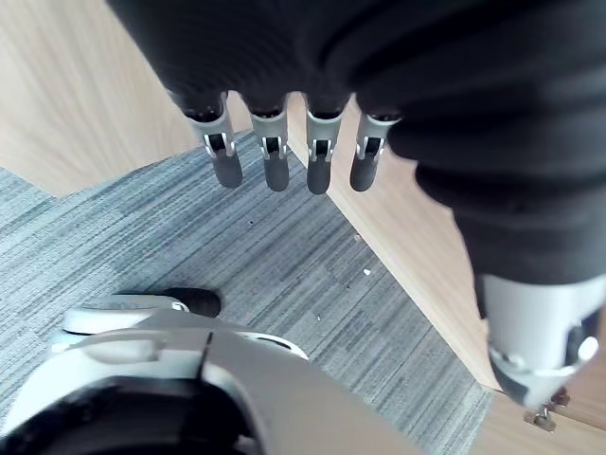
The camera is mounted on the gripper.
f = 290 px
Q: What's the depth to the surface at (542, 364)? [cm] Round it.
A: Approximately 8 cm.
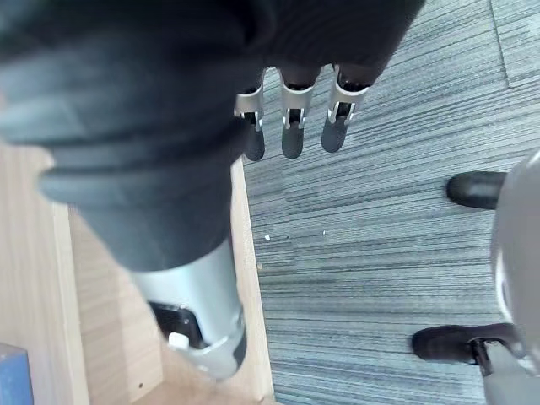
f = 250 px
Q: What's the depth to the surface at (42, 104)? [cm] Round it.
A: Approximately 4 cm.
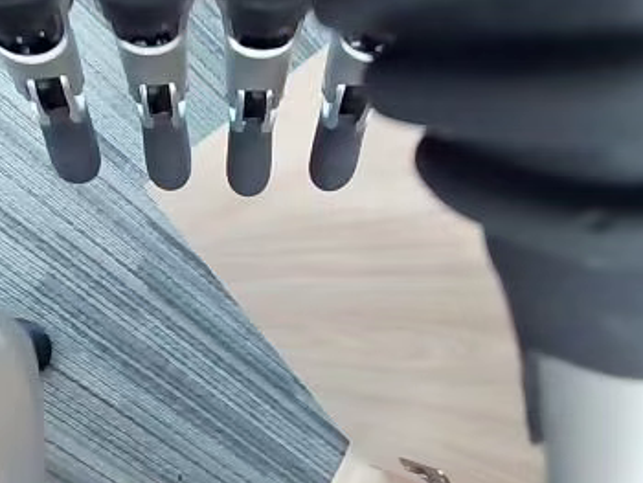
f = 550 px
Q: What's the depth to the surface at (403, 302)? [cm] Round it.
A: Approximately 40 cm.
